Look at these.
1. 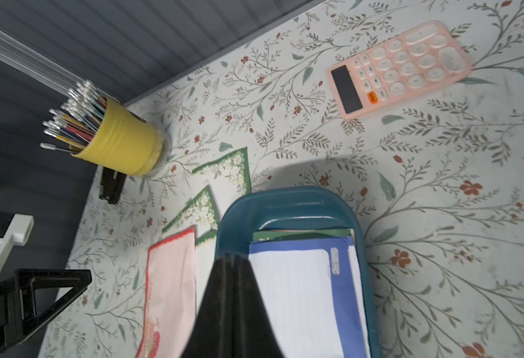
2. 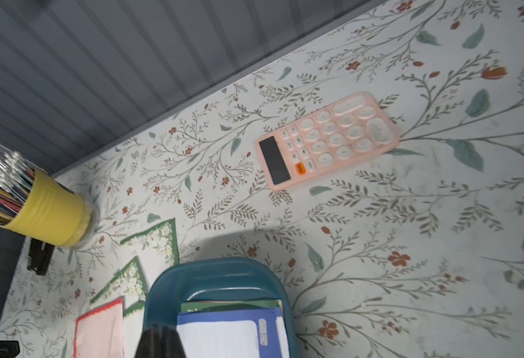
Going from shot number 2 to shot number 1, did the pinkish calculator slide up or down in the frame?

Up.

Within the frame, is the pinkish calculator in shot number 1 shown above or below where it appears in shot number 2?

Above.

